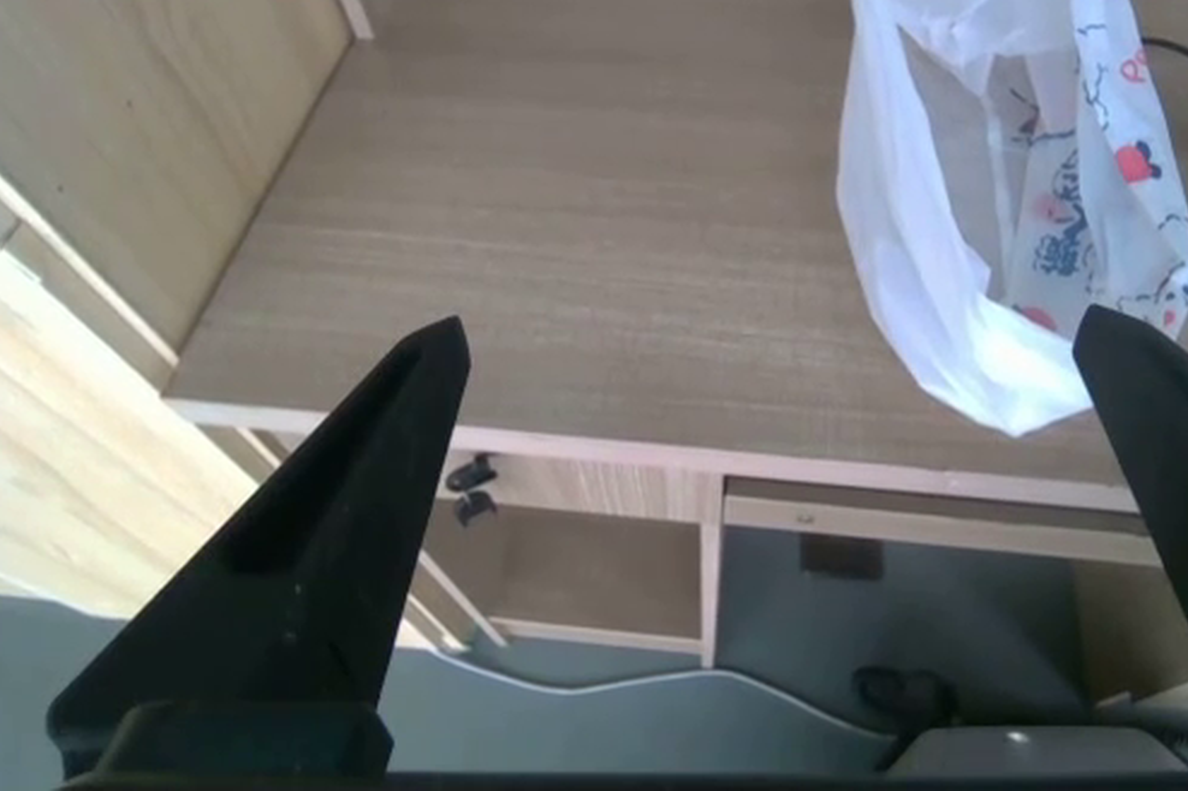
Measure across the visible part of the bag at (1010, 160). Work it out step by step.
Real span ~ 19.9 cm
Edges: (841, 206), (1161, 120)
Span in pixels = sqrt((1161 - 841)**2 + (206 - 120)**2) = 331 px
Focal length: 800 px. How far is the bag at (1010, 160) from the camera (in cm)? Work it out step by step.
Distance from the camera = focal length * real span / span in pixels = 800 * 19.9 / 331 = 48.1 cm
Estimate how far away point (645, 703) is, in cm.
103.7
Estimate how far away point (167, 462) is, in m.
0.549
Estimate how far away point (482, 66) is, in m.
0.604
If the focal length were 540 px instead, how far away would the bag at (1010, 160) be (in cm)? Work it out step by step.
Distance from the camera = focal length * real span / span in pixels = 540 * 19.9 / 331 = 32.5 cm
